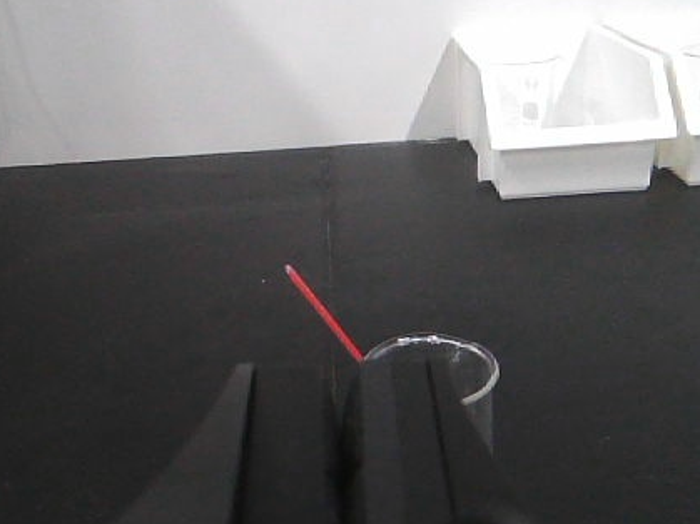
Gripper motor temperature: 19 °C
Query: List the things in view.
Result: Clear cup, thin red stick, white bins, dark gripper, black surface, pale wall
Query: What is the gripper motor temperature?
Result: The gripper motor temperature is 19 °C.
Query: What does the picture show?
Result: A dark gripper is in front of a clear cup and a thin red stick on a black surface, with white bins by a pale wall behind.
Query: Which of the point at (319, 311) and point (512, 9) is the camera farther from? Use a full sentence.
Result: Of the point at (319, 311) and point (512, 9), the one sitting further away is point (512, 9).
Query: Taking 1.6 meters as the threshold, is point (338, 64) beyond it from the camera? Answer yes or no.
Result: No.
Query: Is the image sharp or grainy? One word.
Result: Grainy
